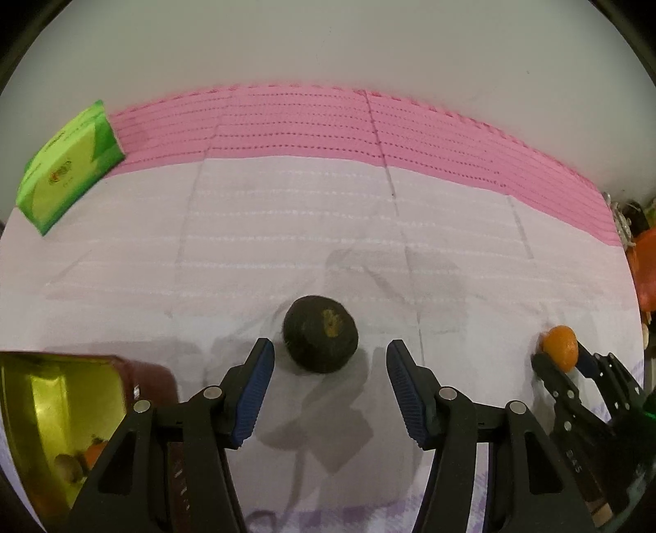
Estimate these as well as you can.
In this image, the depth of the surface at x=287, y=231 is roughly 0.161 meters.
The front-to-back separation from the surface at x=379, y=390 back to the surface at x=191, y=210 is 0.030 meters.
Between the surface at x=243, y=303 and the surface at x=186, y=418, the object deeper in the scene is the surface at x=243, y=303.
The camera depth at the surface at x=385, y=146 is 0.208 meters.
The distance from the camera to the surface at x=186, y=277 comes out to 0.141 meters.
